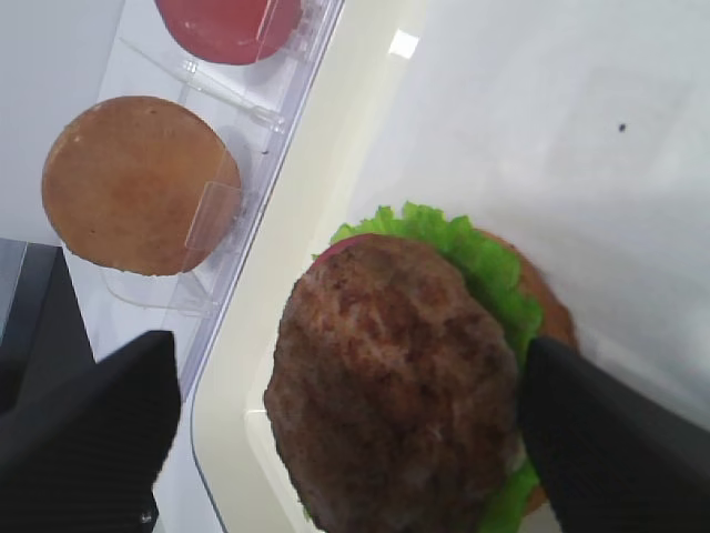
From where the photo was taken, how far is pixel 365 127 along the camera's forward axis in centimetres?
23.2

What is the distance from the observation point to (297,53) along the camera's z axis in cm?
28.9

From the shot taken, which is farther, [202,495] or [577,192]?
[202,495]

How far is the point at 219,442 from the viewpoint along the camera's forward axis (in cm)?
26.1

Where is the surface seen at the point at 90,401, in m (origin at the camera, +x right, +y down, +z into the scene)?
(-0.042, 0.024, 0.085)

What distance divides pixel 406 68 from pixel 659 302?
0.430 feet

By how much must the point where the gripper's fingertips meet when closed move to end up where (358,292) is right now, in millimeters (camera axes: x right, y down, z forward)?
(1, -14, 15)

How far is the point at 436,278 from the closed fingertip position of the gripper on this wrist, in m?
0.029

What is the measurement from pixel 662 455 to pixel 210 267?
28.8cm

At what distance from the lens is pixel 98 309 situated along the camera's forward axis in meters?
0.510

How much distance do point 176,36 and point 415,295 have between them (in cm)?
20.5

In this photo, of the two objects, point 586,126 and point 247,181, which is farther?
point 247,181

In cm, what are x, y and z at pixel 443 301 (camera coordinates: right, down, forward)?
(2.0, 1.2, 12.9)

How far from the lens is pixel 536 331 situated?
13.4 centimetres

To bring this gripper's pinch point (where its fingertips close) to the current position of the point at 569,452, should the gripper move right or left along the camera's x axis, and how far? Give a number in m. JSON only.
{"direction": "right", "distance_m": 0.039}

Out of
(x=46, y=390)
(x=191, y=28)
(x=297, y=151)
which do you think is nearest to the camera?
(x=297, y=151)

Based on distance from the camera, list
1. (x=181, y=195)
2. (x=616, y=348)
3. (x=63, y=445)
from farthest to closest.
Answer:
(x=181, y=195)
(x=616, y=348)
(x=63, y=445)

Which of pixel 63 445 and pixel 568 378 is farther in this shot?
pixel 568 378

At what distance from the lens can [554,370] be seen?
105 mm

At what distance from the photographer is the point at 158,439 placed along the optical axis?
110 millimetres

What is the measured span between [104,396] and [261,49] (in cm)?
22.5

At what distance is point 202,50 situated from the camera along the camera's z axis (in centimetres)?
27.1

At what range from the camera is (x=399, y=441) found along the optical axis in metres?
0.120

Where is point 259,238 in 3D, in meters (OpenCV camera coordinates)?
(-0.045, -0.005, 0.246)

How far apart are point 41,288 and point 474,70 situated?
0.723m

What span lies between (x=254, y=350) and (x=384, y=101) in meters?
0.133

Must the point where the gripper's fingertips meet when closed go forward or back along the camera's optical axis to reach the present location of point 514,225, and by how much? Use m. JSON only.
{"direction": "forward", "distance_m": 0.045}
